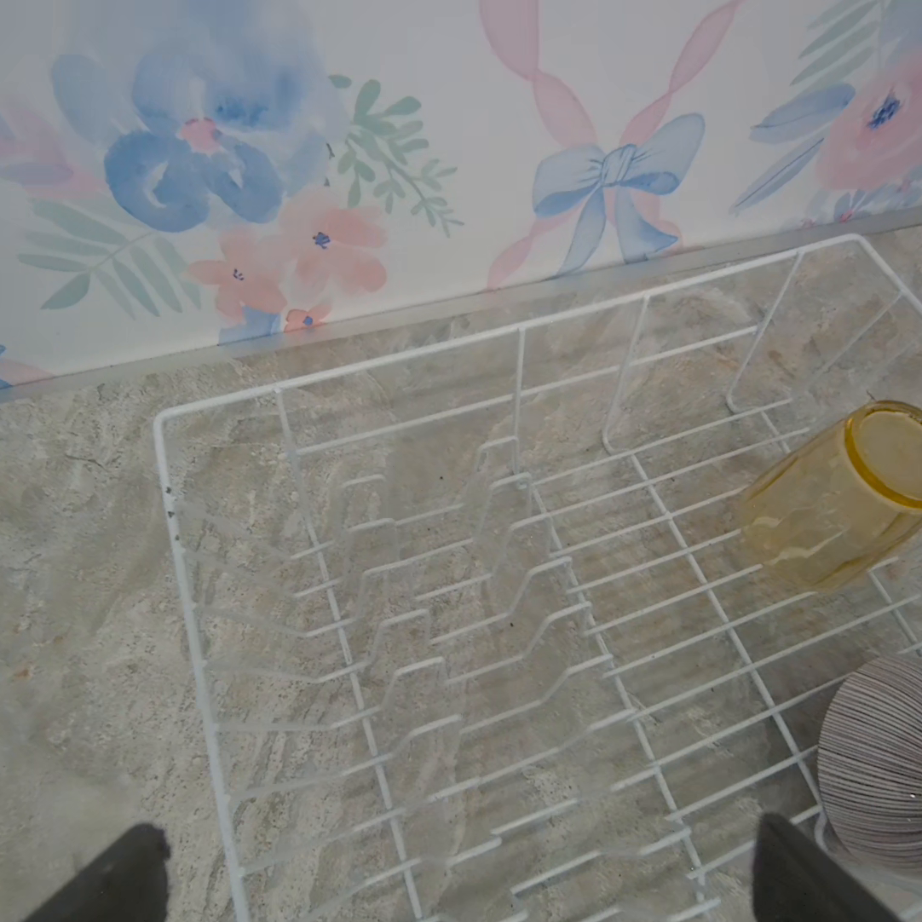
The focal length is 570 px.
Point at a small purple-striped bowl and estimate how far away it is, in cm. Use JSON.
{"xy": [919, 761], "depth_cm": 28.1}
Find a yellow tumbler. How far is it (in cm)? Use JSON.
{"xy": [848, 495], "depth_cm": 30.7}
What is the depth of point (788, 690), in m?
0.365
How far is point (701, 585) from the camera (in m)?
0.390
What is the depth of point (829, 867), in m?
0.079
